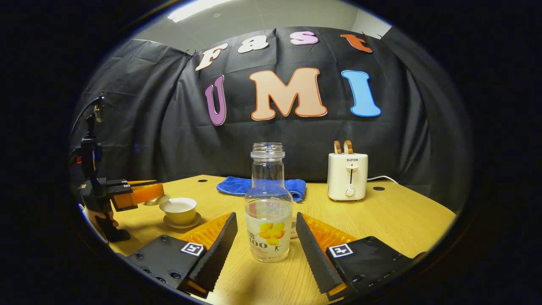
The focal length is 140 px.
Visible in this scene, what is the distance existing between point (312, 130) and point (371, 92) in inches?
15.76

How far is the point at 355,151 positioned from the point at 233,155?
25.11 inches

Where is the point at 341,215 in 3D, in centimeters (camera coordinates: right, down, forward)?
(17.8, 17.0, 27.6)

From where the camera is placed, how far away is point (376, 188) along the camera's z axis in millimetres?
424

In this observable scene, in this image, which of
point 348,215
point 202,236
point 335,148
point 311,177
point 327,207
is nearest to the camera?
point 202,236

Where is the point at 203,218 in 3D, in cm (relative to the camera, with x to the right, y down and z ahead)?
(-17.0, 17.7, 27.2)

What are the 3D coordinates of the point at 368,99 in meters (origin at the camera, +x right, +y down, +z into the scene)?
(0.464, -0.310, 0.461)

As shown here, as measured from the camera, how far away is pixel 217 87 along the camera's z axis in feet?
2.33

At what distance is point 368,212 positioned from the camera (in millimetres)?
253

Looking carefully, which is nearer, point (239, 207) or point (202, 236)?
point (202, 236)

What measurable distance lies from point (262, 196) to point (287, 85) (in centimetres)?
64.4

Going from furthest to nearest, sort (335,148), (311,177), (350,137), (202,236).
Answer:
(311,177)
(350,137)
(335,148)
(202,236)

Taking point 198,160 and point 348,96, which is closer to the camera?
point 348,96

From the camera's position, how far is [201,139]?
31.93 inches

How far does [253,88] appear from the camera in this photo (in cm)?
64.7

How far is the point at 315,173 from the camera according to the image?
0.61 m

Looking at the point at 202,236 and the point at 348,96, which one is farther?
the point at 348,96

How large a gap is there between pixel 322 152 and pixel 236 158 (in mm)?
458

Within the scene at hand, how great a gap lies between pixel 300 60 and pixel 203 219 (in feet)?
2.91

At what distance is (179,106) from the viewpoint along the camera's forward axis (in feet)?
2.71

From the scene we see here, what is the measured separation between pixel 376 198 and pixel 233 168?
0.72 metres

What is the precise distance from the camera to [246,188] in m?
0.49

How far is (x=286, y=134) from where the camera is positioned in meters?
0.62
